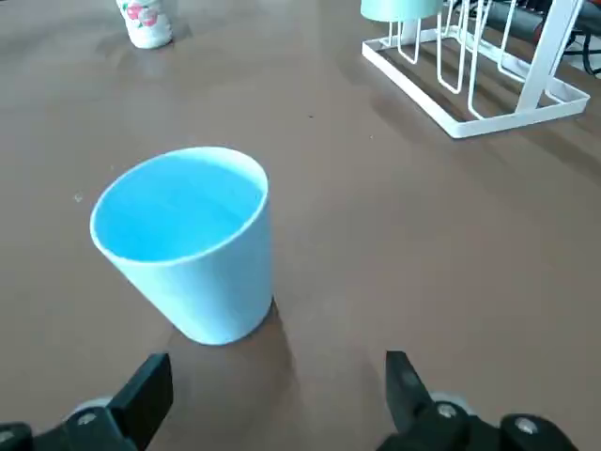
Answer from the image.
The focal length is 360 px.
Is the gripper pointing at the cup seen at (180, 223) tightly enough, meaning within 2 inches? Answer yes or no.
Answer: No.
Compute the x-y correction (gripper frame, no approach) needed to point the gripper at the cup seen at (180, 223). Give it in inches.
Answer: Left by 2 inches, up by 2 inches.
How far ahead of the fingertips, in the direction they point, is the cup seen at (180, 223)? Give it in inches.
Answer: Approx. 2 inches.
